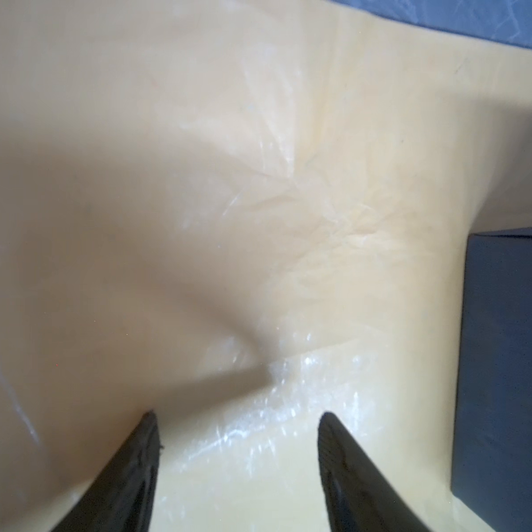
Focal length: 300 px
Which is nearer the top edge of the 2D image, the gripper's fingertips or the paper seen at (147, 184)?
The paper seen at (147, 184) is nearer the top of the 2D image than the gripper's fingertips.
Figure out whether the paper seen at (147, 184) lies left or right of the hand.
Left for the paper seen at (147, 184).
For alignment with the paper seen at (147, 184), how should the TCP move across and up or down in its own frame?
The gripper should go 2.8 cm left and 6.7 cm up.
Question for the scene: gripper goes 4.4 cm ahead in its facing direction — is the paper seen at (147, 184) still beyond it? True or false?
False
